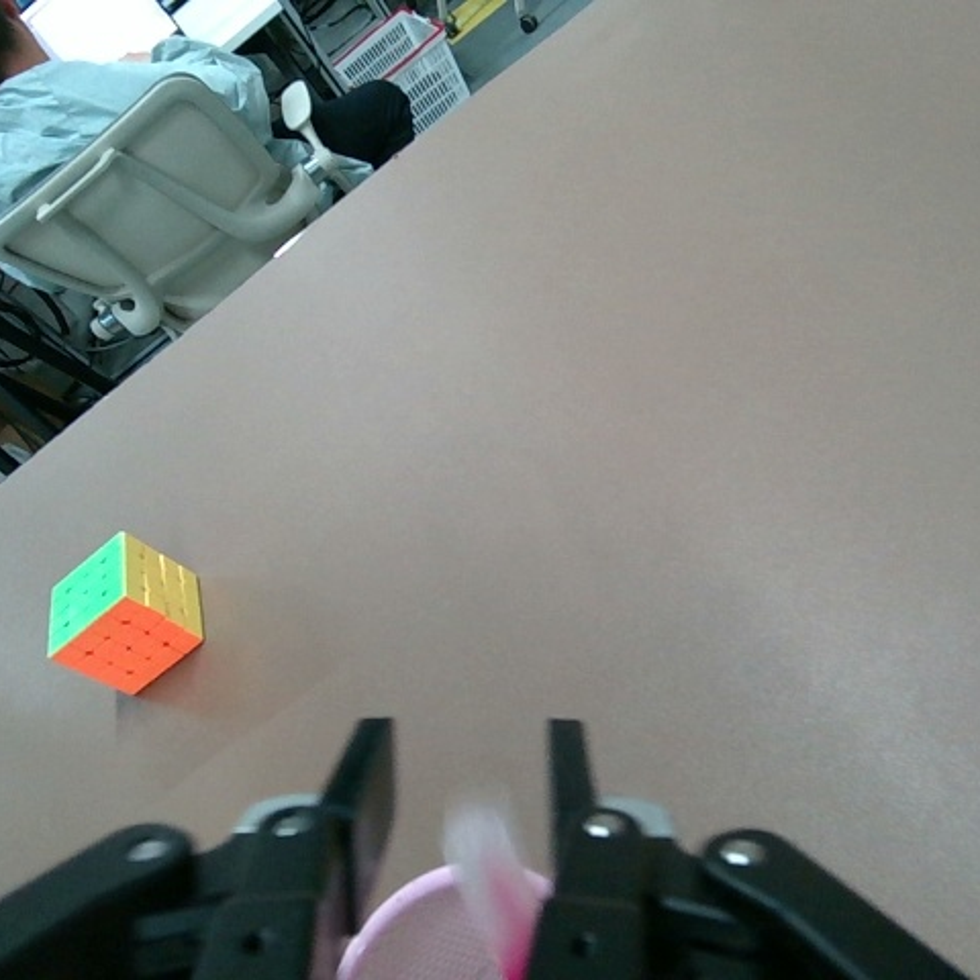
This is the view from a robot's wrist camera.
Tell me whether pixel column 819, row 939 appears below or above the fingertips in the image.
below
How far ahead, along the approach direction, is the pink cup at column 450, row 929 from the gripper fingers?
55 mm
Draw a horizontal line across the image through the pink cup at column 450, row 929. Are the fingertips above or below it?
above
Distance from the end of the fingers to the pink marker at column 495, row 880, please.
52 mm
